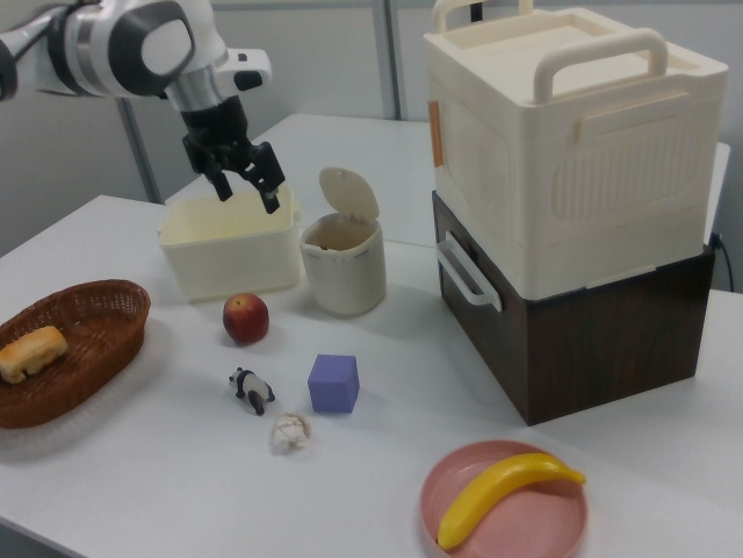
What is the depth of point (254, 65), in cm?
83.3
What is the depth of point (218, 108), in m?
0.858
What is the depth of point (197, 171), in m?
0.977
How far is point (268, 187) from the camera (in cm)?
90.4
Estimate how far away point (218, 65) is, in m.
0.823
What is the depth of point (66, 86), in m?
0.765
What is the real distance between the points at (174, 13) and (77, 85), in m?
0.131
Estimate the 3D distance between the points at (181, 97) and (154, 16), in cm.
12.1
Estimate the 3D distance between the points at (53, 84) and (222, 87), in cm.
18.2
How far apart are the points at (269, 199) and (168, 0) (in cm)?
27.8
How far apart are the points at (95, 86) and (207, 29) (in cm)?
14.4
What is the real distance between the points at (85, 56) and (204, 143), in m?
0.190
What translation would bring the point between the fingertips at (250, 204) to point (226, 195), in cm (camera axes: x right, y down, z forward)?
-3.7, -1.4, 2.1
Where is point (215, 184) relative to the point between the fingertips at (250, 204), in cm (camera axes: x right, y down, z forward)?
-4.8, -2.7, -0.2
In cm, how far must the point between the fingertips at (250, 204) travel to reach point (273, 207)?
5.6
